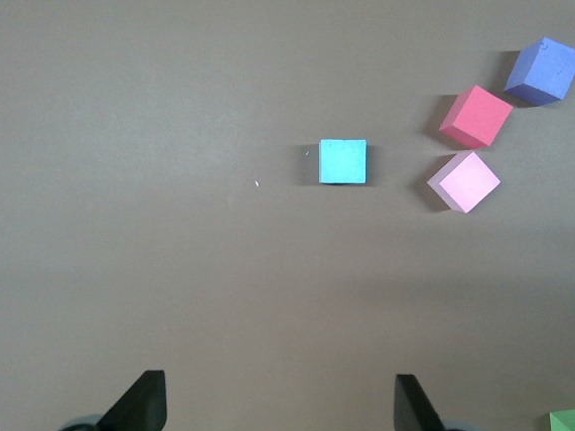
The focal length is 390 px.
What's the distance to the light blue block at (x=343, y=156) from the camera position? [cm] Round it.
About 54 centimeters.
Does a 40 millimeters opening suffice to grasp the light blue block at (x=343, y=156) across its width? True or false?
False.
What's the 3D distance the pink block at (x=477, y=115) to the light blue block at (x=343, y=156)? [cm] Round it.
About 19 centimeters.
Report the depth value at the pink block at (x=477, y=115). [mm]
About 524 millimeters.
